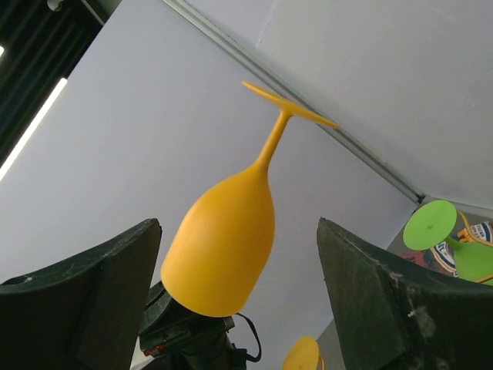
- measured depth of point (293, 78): 71.2 centimeters
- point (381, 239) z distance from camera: 86.5 centimeters
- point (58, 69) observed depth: 245.9 centimeters
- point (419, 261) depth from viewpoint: 67.4 centimeters
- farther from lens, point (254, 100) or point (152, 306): point (254, 100)
